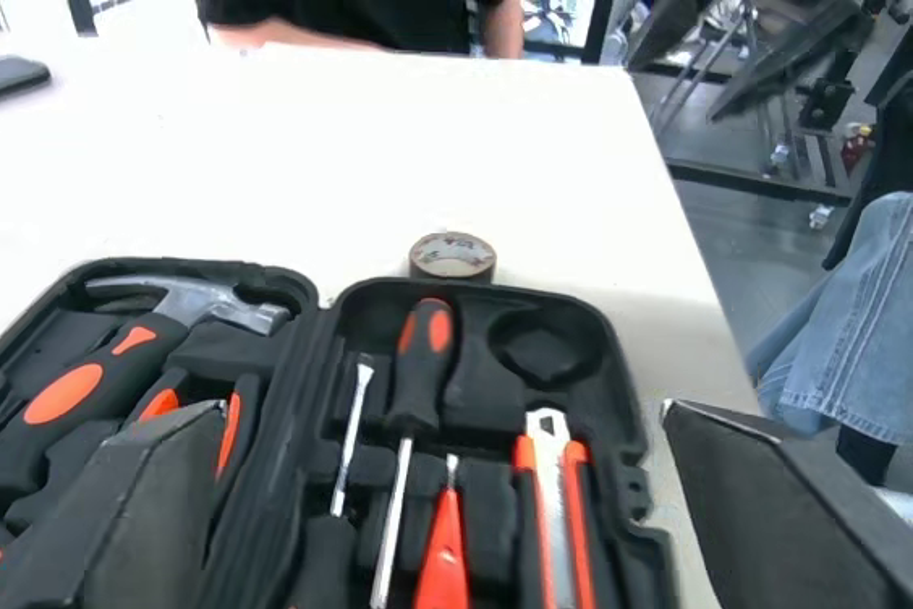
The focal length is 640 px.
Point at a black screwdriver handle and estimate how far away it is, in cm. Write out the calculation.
Location: (424, 340)
Edge pixels: (395, 362), (446, 371)
Size in pixels = √((446 − 395)² + (371 − 362)²) = 52 px
True size ≈ 2.4 cm
Distance = focal length × true size ÷ size in pixels = 640 × 2.4 ÷ 52 = 29.5 cm
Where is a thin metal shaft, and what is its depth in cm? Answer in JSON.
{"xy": [365, 371], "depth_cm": 30.0}
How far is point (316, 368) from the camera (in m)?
0.286
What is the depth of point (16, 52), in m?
0.692
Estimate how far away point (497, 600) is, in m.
0.231
